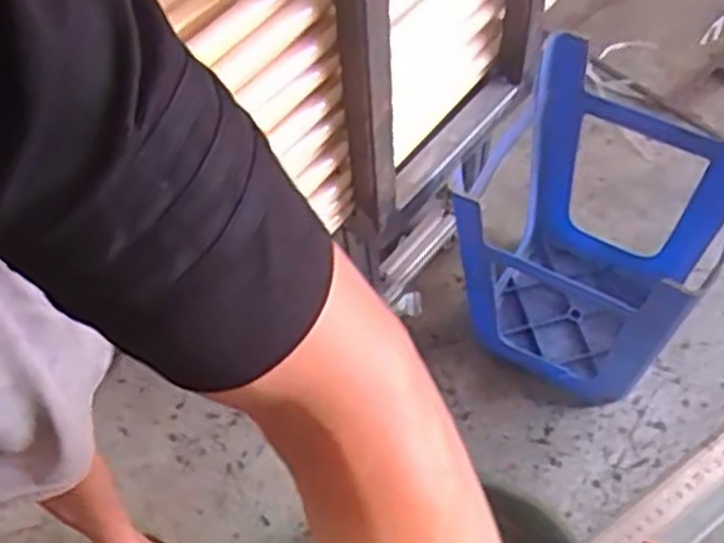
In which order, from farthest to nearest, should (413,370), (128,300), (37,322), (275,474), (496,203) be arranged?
(496,203) > (275,474) > (37,322) > (413,370) > (128,300)

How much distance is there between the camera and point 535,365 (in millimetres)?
1317

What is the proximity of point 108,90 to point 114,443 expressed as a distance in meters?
1.18

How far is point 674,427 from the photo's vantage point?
1283 mm

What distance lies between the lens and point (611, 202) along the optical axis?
1.49m

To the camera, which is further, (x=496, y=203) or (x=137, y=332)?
(x=496, y=203)

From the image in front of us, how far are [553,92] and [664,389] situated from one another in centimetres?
49.0

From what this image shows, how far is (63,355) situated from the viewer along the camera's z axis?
79.2 cm

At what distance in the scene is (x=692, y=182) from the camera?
4.925 ft

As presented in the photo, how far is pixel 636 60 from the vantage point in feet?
5.44

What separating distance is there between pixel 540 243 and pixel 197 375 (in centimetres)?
122.1

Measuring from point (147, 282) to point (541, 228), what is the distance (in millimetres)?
1227

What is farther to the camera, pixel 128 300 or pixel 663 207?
pixel 663 207

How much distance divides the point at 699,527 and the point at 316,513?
1.217ft

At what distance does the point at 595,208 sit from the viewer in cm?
150.1

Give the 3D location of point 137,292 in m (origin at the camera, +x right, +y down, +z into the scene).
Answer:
(-0.070, 0.007, 0.267)

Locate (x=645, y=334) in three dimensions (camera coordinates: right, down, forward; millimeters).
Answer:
(340, 75, 1010)

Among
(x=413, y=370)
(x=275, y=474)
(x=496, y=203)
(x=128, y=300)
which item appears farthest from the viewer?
(x=496, y=203)

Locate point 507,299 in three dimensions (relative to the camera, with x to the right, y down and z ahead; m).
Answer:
(0.242, 0.046, 1.404)

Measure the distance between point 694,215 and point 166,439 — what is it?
2.833ft

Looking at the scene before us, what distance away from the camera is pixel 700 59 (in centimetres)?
162.6

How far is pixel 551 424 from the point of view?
1.29 meters

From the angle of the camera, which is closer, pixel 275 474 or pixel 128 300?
pixel 128 300
